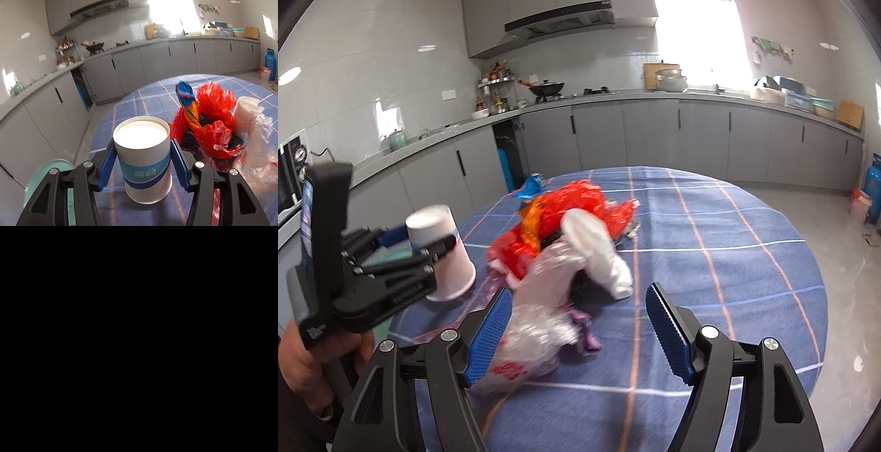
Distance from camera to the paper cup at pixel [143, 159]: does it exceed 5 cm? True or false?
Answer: true
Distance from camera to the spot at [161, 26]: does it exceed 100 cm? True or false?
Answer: true
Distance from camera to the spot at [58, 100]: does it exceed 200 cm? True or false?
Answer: false
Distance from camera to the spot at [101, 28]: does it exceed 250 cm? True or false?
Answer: false
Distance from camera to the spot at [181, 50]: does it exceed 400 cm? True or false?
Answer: false
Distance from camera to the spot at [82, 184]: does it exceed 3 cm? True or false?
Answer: true
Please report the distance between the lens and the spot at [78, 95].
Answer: 128.3 cm
